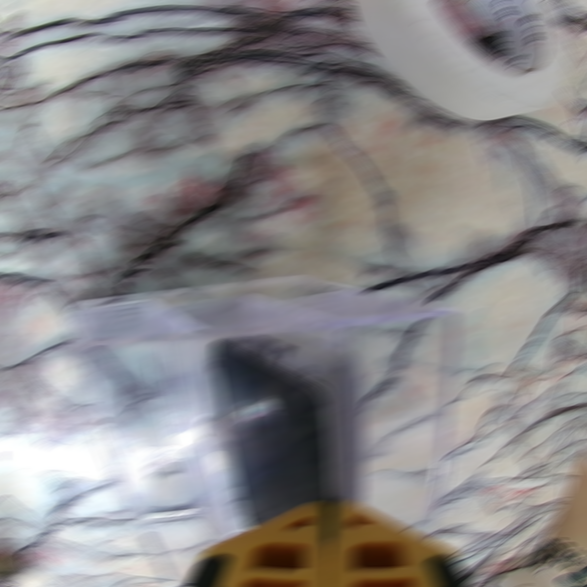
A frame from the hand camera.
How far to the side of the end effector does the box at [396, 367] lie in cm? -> 2.8 cm to the right.
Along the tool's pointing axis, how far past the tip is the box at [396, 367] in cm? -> Approximately 8.4 cm.
